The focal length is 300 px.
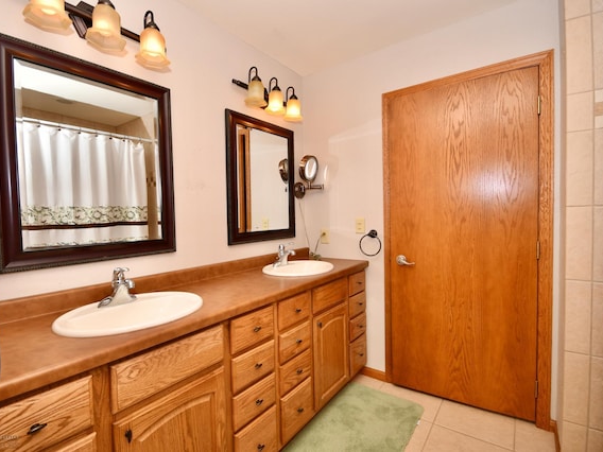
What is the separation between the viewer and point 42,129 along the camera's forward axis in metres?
1.14

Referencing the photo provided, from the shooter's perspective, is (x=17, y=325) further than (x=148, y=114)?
No

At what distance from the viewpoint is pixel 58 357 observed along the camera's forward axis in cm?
78

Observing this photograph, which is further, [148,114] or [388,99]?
[388,99]

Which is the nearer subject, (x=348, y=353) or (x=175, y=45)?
(x=175, y=45)

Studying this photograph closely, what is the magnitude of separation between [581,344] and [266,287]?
4.66 ft

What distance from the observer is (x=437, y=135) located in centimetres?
195

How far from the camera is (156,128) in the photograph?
58.5 inches

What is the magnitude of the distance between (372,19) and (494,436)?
2.50m

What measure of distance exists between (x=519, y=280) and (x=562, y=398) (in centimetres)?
59

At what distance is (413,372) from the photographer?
82.6 inches

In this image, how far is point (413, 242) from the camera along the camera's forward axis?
6.78 ft

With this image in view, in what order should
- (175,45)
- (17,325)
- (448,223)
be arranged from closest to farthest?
1. (17,325)
2. (175,45)
3. (448,223)

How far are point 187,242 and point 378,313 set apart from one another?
146 cm

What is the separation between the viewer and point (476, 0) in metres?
1.68

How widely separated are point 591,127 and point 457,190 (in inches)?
27.4

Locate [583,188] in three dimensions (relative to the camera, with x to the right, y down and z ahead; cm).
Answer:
(120, -16, 130)

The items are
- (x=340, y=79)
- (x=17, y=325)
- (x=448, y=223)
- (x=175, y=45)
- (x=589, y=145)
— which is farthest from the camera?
(x=340, y=79)

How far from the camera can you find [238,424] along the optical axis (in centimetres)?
124

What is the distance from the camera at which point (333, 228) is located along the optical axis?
2.42 meters

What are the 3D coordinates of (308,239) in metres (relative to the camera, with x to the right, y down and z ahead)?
(0.06, 0.11, 2.54)

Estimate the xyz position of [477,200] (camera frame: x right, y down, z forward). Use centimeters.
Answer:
(107, -16, 184)

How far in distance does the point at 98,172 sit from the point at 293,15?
1387mm
